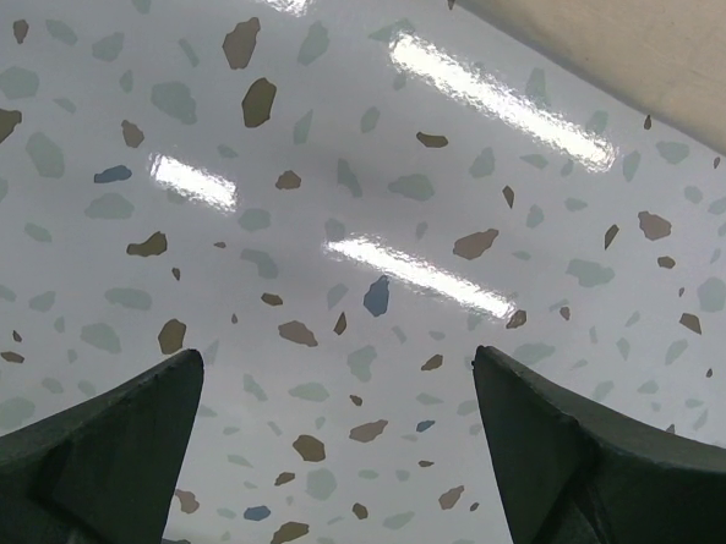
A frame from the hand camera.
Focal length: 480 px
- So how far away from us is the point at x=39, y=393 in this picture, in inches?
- approx. 9.4 in
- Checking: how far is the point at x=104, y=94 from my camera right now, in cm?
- approx. 19.1 cm
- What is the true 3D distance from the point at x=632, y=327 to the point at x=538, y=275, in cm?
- approx. 6.5 cm
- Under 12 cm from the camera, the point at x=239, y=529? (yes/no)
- no
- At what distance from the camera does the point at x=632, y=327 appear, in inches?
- approx. 9.9 in
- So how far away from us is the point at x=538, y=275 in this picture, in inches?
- approx. 9.3 in
